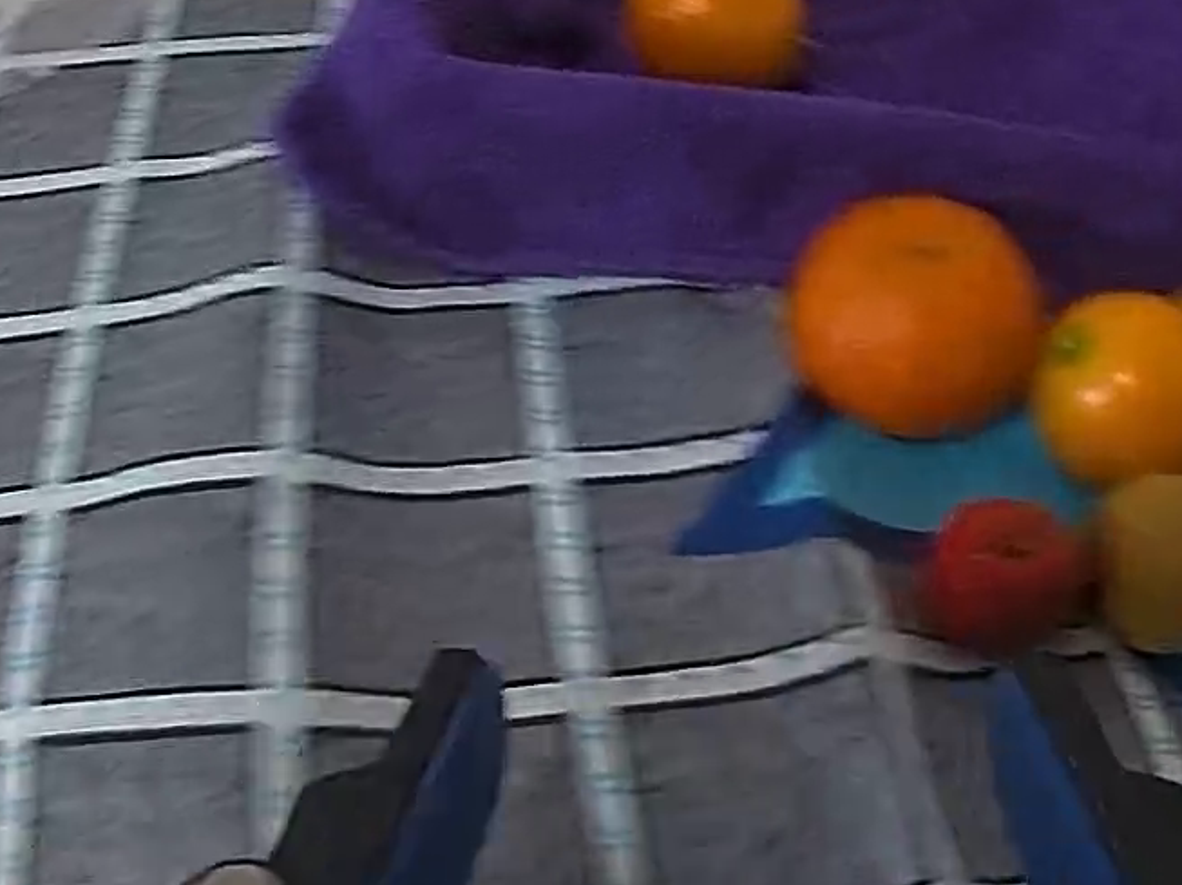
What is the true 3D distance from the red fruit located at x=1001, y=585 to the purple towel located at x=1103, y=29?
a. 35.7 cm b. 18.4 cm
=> b
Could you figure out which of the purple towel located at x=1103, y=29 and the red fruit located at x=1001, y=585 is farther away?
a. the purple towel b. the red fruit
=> a
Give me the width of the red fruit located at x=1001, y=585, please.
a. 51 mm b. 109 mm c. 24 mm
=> c
